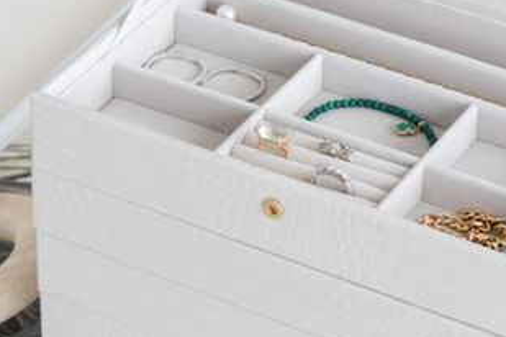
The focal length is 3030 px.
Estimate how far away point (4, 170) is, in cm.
159.7
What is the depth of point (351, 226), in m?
1.215
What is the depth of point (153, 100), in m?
1.345
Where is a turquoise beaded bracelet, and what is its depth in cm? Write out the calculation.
Location: (379, 105)
Edge pixels: (307, 112), (433, 128)
Apparent size = sqrt((433 - 307)^2 + (128 - 112)^2) = 127 px
Real size ≈ 5.8 cm
Distance from the camera = focal length * real size / apparent size = 3030 * 5.8 / 127 = 138.4 cm
